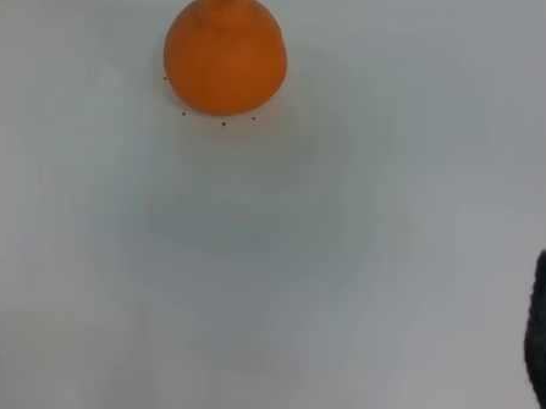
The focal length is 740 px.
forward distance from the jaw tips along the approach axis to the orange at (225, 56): 32.3 cm
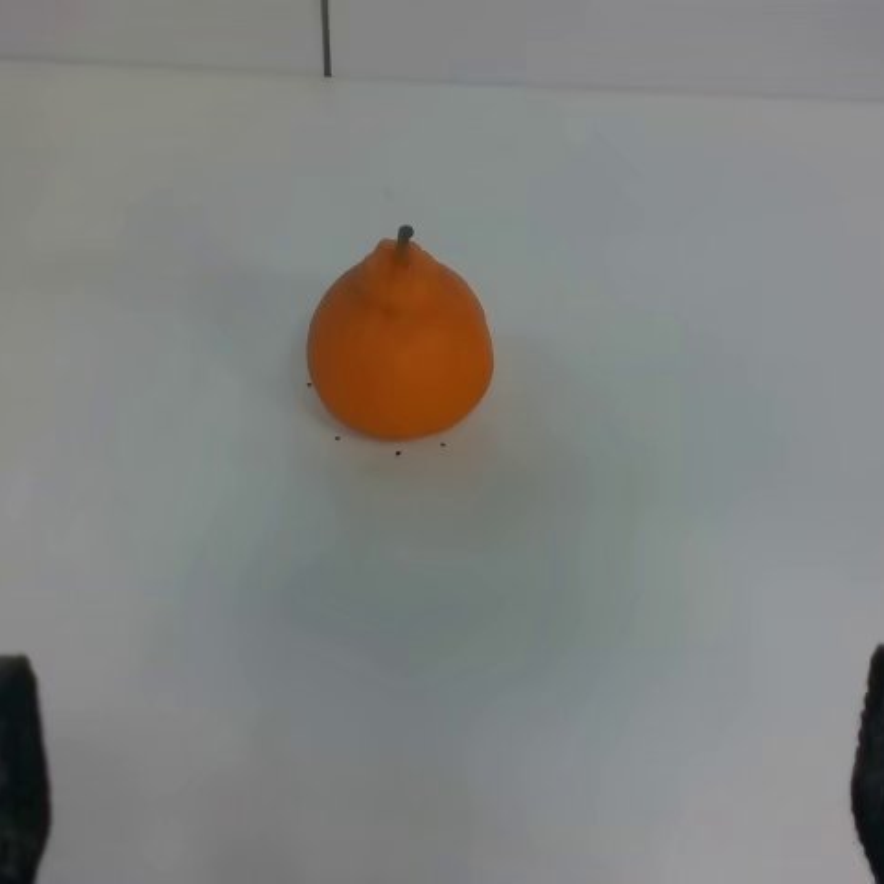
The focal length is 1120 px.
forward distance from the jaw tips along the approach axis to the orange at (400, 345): 32.3 cm
